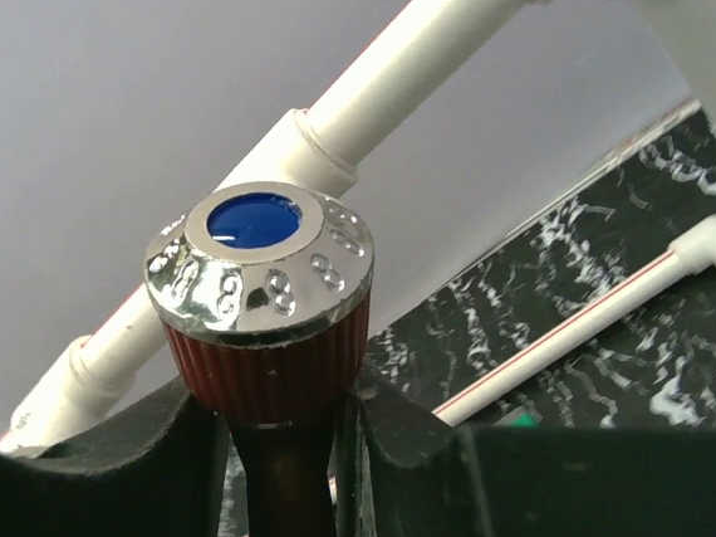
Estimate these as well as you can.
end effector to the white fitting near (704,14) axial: 0.074 m
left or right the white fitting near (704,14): right
